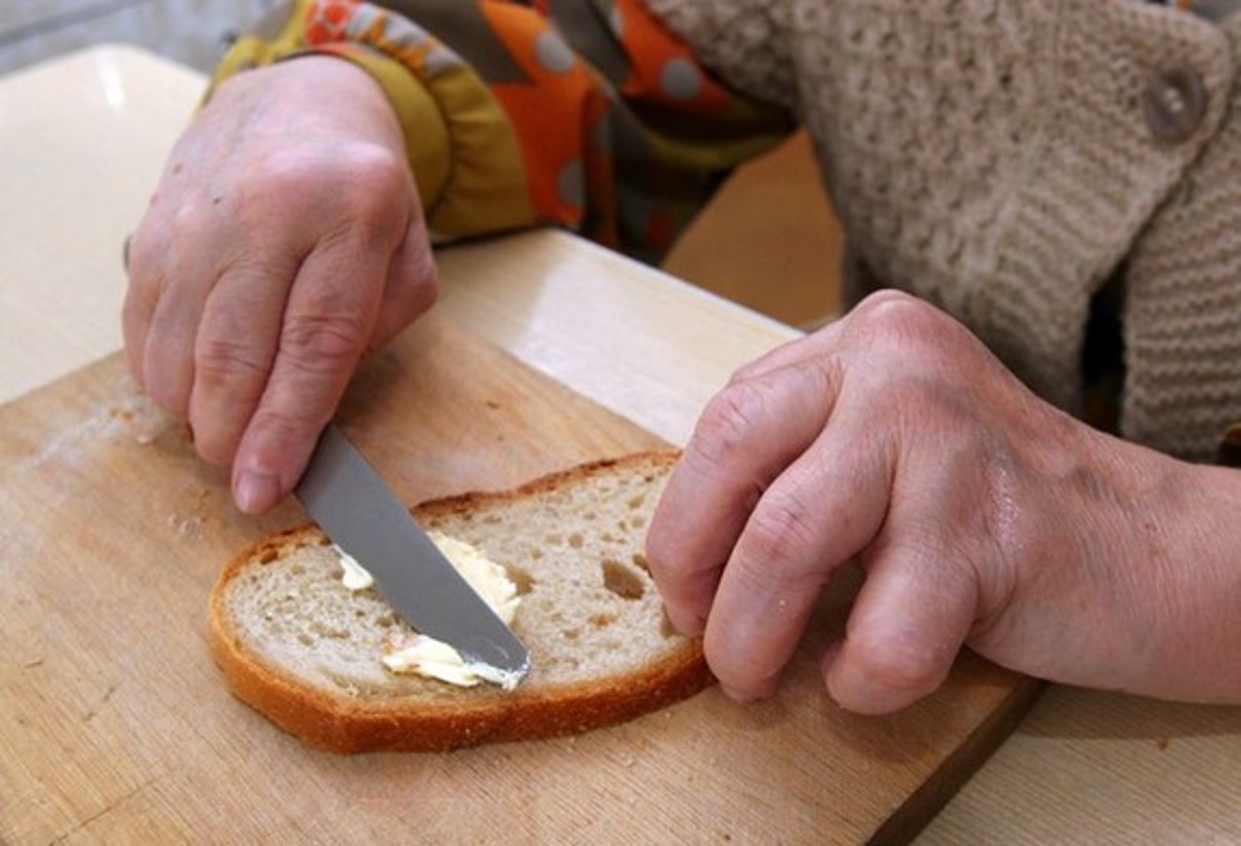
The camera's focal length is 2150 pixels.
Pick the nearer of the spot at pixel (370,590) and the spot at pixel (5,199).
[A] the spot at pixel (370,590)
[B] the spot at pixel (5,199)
[A]

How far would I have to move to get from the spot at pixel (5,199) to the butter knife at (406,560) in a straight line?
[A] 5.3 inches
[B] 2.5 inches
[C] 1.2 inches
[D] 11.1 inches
[D]

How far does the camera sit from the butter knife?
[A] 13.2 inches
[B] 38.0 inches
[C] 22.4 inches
[C]

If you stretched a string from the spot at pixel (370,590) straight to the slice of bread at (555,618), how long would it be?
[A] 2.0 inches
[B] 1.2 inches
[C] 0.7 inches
[A]

